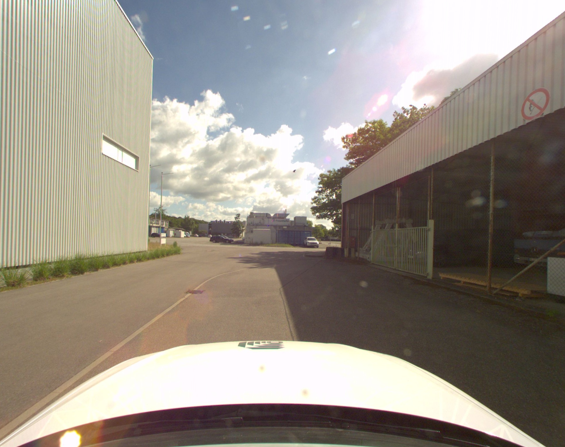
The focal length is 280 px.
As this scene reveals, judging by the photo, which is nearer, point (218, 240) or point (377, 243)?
point (377, 243)

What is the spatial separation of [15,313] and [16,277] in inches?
105

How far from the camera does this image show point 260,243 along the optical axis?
4656 centimetres

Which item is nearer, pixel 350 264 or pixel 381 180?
pixel 381 180

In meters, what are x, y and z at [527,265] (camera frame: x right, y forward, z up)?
(5.34, 6.57, -0.93)

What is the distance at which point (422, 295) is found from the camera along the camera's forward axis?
291 inches

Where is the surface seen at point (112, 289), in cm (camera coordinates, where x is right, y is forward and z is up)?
(-473, 712, -181)

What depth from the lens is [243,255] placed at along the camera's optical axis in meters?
20.9

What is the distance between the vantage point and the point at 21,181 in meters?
9.12

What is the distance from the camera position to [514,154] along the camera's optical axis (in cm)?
1311

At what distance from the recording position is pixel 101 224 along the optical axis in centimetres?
1394

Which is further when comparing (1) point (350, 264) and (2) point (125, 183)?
(2) point (125, 183)

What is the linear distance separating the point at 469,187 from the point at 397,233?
10.8m

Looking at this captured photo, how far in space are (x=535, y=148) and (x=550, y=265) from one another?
807 cm

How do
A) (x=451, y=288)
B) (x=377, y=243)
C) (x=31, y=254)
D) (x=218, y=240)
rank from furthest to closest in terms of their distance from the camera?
(x=218, y=240)
(x=377, y=243)
(x=31, y=254)
(x=451, y=288)

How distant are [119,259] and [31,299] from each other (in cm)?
601

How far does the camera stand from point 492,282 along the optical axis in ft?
25.1

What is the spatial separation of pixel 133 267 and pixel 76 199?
4294 millimetres

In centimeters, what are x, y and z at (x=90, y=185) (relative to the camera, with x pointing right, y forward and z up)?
(-966, 1300, 188)

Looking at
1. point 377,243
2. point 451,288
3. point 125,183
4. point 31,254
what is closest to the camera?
point 451,288

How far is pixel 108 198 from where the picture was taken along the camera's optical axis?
14615 mm

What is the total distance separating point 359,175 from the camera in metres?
16.9

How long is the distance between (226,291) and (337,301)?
3.14m
